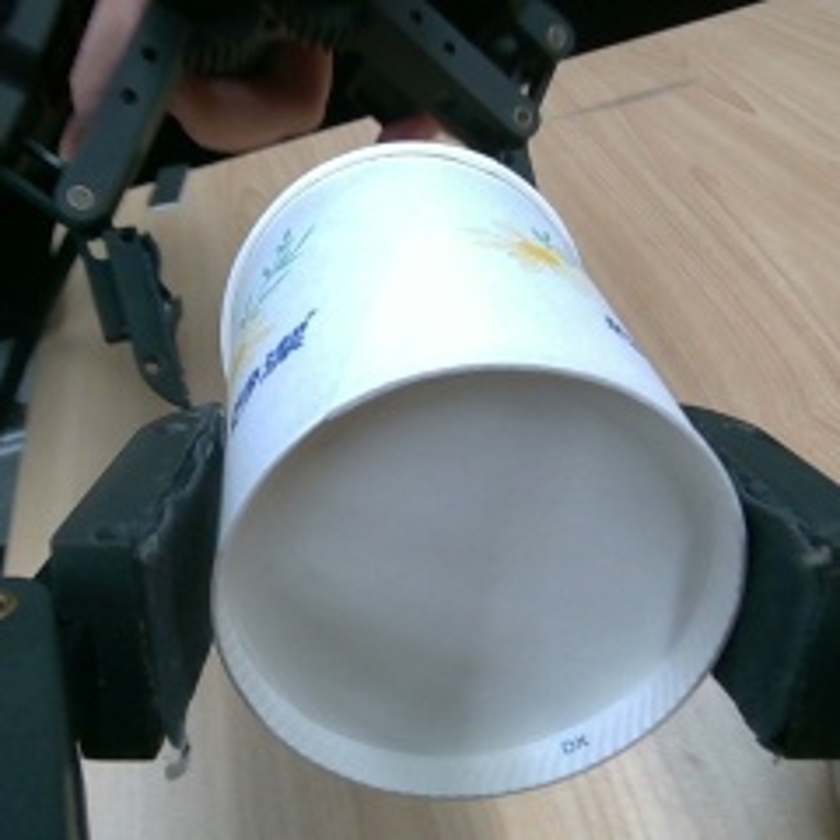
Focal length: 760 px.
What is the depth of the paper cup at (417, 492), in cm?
7.4
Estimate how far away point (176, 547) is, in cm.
7.4
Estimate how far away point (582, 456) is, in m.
0.071
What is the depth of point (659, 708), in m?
0.078
